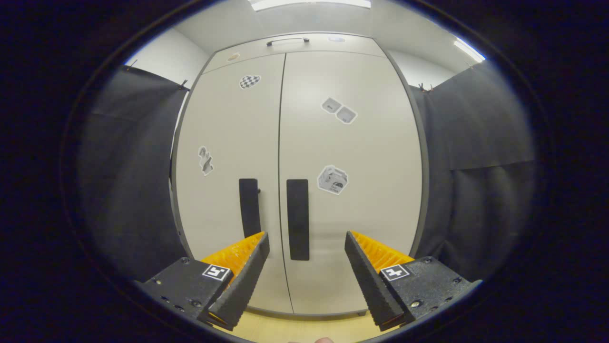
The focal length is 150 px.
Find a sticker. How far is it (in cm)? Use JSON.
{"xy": [333, 181], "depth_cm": 24.1}
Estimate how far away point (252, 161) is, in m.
0.248
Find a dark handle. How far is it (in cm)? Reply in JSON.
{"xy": [297, 188], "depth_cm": 21.9}
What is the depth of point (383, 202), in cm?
23.5
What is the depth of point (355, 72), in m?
0.238
